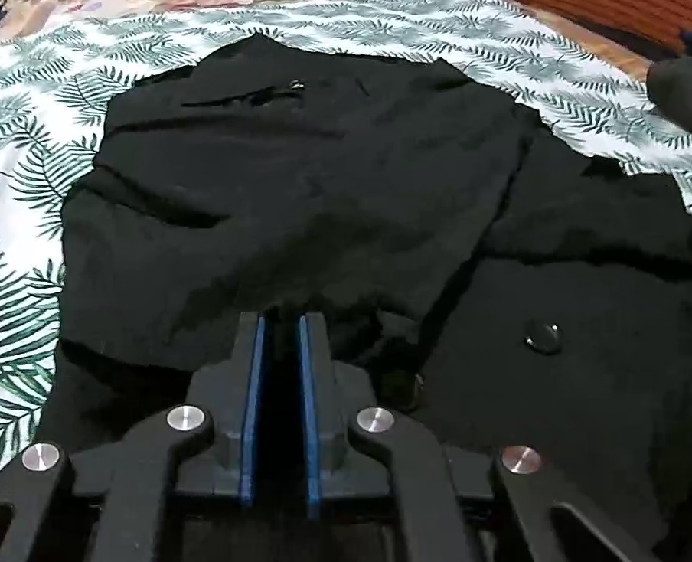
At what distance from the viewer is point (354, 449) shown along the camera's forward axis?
0.078 metres

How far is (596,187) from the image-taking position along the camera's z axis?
1.028 ft

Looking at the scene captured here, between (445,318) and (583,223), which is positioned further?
(583,223)

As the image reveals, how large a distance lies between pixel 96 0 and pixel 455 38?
95.3 centimetres

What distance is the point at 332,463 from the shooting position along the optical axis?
74 millimetres

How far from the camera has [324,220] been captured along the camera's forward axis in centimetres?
24.7

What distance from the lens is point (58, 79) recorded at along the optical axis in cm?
51.8

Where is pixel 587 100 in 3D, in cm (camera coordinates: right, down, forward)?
(34.8, -23.6, 57.0)

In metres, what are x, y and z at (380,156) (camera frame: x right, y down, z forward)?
(0.027, -0.092, 0.346)

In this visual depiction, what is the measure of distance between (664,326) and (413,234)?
0.167m

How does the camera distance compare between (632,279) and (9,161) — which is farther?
(9,161)

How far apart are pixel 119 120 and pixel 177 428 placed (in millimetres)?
375

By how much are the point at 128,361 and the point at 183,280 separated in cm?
5.8

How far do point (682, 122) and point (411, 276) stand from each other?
0.542 m

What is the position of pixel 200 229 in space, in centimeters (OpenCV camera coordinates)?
(-8.7, -3.0, 27.4)

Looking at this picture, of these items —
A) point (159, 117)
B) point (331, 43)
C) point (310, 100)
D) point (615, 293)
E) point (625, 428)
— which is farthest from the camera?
point (331, 43)

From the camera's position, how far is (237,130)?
0.378 metres

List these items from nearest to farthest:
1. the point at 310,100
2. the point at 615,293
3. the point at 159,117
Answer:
the point at 615,293 < the point at 159,117 < the point at 310,100

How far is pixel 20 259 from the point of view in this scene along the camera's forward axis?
255mm

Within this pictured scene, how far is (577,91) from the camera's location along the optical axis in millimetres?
593

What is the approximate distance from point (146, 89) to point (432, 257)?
1.140 ft

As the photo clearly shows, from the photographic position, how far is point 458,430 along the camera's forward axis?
19.1 cm

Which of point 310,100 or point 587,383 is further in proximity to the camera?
point 310,100
